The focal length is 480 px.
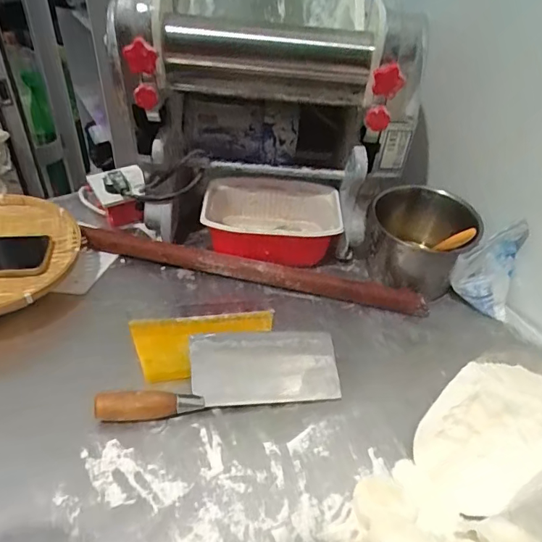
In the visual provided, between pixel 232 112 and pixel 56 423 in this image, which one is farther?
pixel 232 112

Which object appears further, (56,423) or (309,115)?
(309,115)

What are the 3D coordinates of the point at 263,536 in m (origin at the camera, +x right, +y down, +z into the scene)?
(-0.007, 0.255, 0.457)

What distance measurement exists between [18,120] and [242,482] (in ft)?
2.63

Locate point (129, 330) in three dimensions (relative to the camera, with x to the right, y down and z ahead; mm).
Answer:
(-185, 78, 620)

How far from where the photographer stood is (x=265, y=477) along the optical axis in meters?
0.50

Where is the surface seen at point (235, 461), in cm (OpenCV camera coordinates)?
(-3.7, 20.3, 50.7)

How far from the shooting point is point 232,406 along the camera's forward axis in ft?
1.82

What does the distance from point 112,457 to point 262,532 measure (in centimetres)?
17.5

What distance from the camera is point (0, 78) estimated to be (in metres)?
0.86

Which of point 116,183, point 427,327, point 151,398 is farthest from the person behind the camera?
point 116,183

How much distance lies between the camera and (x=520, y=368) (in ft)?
1.89

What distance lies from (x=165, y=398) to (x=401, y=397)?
0.28 meters

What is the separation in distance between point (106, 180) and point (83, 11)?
0.77 meters

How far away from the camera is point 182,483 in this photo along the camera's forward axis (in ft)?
1.60

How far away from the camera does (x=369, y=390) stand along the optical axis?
0.58 meters

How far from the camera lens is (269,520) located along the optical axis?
18.39 inches

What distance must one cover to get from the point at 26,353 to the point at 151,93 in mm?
365

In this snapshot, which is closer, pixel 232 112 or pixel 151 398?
pixel 151 398

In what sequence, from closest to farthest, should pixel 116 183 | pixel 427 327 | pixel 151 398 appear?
1. pixel 151 398
2. pixel 427 327
3. pixel 116 183

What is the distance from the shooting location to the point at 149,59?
1.722 ft

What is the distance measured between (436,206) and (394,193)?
0.07m

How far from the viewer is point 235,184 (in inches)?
30.04
